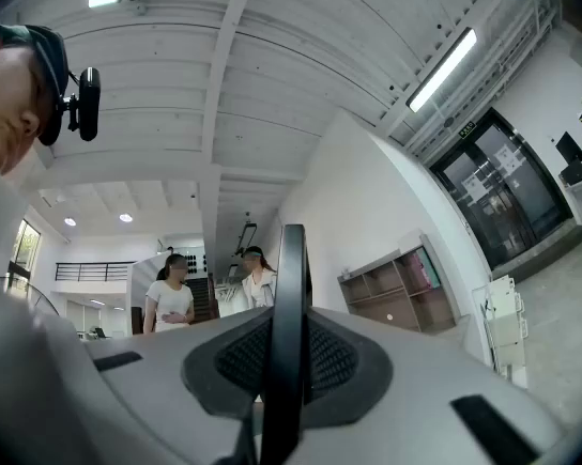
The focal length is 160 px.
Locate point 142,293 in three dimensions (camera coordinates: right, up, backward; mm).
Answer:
(-3179, -1332, -2603)

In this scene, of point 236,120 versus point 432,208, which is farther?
point 236,120

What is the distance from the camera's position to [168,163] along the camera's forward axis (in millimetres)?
1362

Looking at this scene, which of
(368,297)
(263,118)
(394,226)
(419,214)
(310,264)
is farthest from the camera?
(310,264)

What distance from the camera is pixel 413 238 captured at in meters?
0.975

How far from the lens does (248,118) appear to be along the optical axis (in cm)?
140.0

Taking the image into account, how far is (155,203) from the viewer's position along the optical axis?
2582mm

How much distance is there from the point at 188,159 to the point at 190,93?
0.682m

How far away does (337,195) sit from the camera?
1660 mm

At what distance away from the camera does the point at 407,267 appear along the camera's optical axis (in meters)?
1.014

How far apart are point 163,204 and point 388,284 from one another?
12.442ft

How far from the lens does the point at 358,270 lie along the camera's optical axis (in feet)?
4.714

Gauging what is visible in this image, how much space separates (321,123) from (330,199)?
91.0 centimetres

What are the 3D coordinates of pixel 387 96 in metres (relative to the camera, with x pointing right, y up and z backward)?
(1.160, 1.606, -1.400)

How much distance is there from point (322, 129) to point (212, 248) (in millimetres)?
3118

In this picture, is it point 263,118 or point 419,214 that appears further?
point 263,118

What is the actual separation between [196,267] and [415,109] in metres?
6.442

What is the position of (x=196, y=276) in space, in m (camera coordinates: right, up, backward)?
(-3.284, -1.539, -5.023)

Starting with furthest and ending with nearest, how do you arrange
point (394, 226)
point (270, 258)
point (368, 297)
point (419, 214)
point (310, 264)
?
1. point (270, 258)
2. point (310, 264)
3. point (368, 297)
4. point (394, 226)
5. point (419, 214)

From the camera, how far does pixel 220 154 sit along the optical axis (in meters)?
1.671

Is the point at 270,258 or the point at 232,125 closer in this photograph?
the point at 232,125

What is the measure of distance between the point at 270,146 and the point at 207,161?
75.5cm

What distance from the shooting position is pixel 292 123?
1581mm
